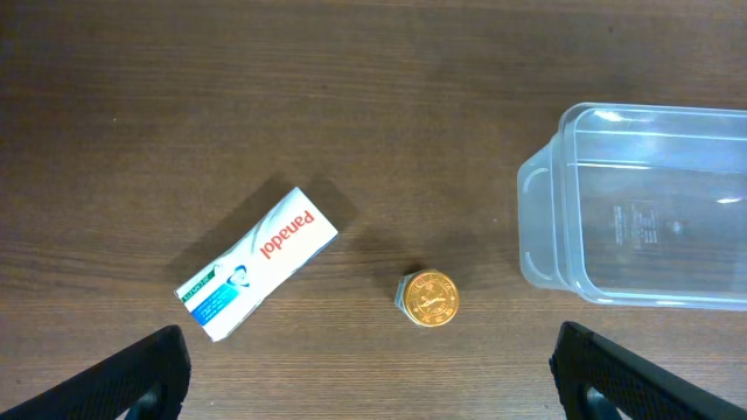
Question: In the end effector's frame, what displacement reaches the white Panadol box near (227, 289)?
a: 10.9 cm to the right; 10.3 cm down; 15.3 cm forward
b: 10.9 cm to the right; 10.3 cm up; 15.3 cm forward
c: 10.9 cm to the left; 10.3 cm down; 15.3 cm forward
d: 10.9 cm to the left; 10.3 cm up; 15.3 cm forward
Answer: c

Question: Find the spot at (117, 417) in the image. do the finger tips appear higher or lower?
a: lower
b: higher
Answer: b

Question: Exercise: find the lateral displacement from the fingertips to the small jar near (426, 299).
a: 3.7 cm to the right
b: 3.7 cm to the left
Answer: a

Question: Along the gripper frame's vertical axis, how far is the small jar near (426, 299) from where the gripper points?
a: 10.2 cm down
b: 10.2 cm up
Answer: a

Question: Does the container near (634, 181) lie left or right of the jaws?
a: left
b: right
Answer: b

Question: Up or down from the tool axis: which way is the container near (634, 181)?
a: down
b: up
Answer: a

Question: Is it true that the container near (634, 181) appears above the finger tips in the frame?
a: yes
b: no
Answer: a

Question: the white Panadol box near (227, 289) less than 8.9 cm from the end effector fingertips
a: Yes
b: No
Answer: b

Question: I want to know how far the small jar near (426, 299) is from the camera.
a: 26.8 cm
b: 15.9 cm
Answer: a

